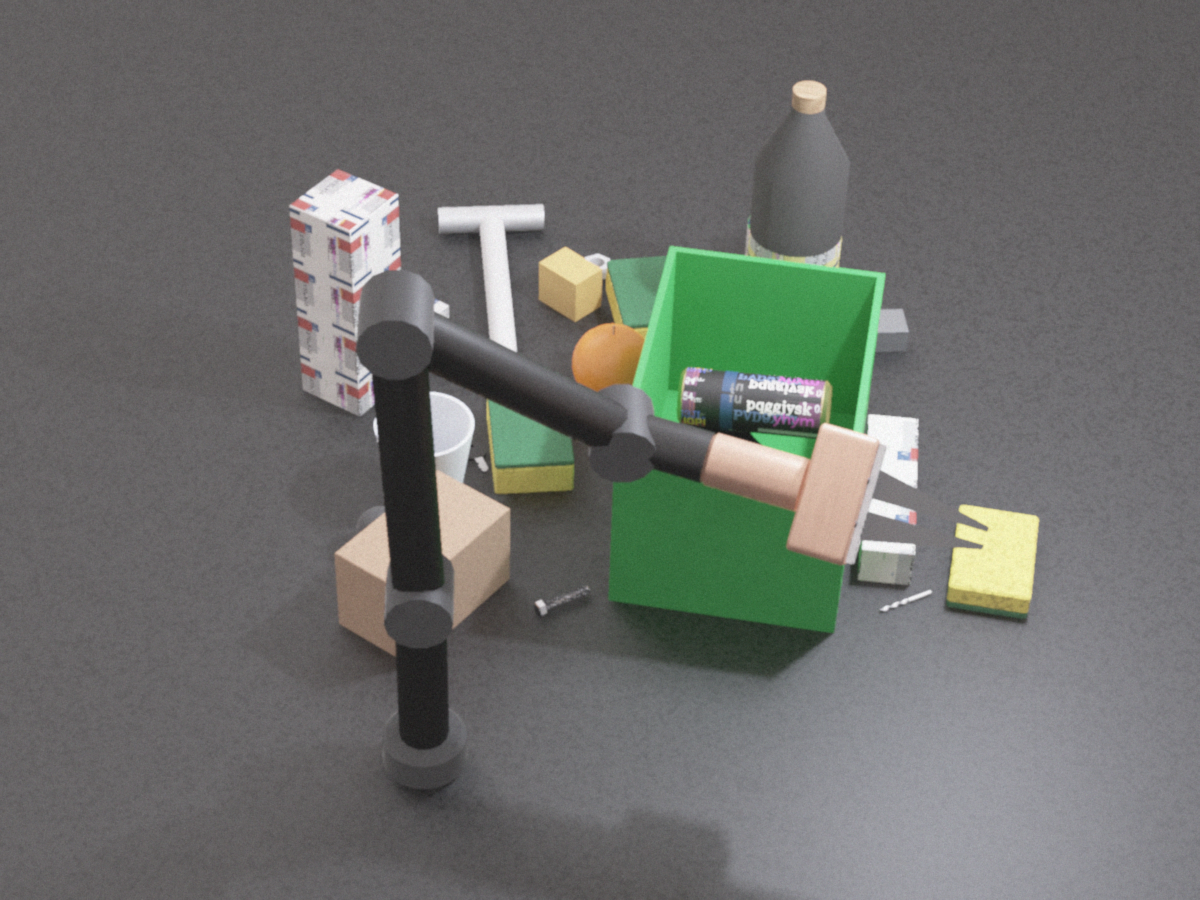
The box at pixel (333, 276) — depth? (Unit: feet) Just the number. -> 7.1
The sponge at pixel (995, 566) — depth? (Unit: feet) Just the number. -> 6.8
Pixel (610, 859) — depth? (Unit: feet) Just the number. -> 6.1
